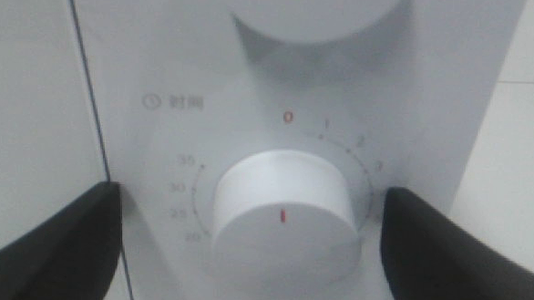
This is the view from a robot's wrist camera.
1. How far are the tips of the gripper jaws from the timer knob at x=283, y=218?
Around 0.8 inches, I'd say.
